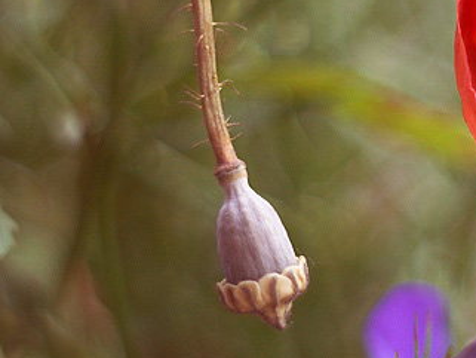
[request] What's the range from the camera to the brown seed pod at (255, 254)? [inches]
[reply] I'd estimate 6.0 inches.
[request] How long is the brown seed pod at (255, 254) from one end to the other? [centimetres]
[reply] I'd put the brown seed pod at (255, 254) at 1.6 centimetres.
